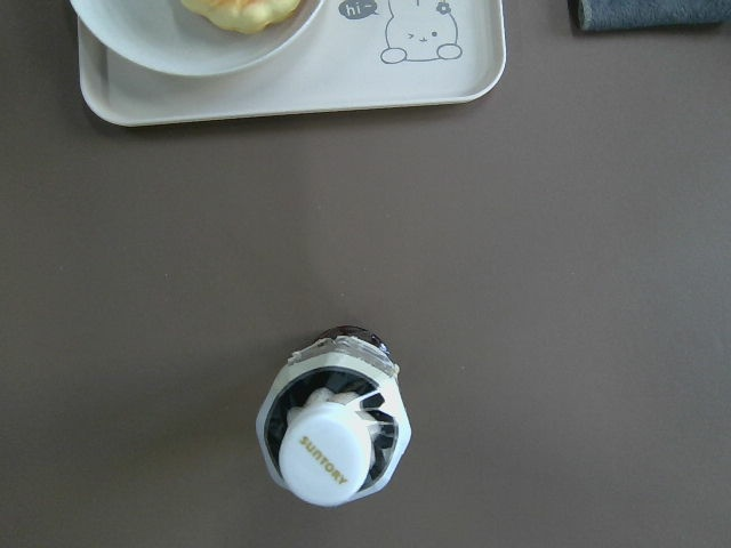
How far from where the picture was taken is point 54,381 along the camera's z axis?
15.09 inches

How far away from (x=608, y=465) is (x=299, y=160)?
0.315m

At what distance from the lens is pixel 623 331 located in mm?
384

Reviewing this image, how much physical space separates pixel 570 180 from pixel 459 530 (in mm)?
266

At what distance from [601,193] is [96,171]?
373 mm

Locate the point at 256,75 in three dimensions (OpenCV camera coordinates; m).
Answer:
(-0.082, -0.145, 0.390)

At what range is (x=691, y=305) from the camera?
15.16 inches

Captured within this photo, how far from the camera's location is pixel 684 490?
14.94 inches

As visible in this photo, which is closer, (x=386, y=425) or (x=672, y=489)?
(x=386, y=425)

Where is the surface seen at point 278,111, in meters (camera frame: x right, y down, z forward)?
(-0.064, -0.117, 0.382)

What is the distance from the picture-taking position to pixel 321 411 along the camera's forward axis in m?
0.177

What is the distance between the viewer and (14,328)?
1.264 ft

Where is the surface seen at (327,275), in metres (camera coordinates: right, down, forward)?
(-0.029, 0.003, 0.387)

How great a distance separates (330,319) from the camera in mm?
385

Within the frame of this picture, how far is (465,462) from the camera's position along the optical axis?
1.249 feet

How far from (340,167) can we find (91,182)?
0.184 m

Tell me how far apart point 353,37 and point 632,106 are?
0.699ft

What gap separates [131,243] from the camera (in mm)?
388

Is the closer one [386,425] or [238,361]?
[386,425]

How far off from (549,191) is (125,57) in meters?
0.330
